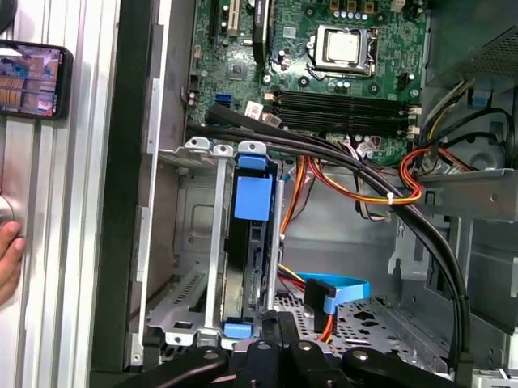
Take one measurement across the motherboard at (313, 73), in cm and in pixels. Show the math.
Physical size ≈ 24.4 cm
Edge pixels: (191, 62), (420, 83)
Size in the image = √((420 − 191)² + (83 − 62)²) = 230 px
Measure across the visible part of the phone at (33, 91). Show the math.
Physical size ≈ 7.9 cm
Edge pixels: (31, 117), (37, 44)
Size in the image = √((37 − 31)² + (117 − 44)²) = 73 px
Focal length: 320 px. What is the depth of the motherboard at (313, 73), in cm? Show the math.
Depth = focal length × physical size ÷ size in the image = 320 × 24.4 ÷ 230 = 33.9 cm
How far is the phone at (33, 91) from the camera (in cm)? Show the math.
Depth = focal length × physical size ÷ size in the image = 320 × 7.9 ÷ 73 = 34.6 cm
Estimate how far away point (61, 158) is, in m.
0.358
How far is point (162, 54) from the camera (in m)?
0.188
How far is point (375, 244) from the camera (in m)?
0.356
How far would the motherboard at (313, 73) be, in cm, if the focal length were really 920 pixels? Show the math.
Depth = focal length × physical size ÷ size in the image = 920 × 24.4 ÷ 230 = 97.6 cm
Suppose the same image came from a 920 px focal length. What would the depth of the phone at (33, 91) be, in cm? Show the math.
Depth = focal length × physical size ÷ size in the image = 920 × 7.9 ÷ 73 = 99.6 cm
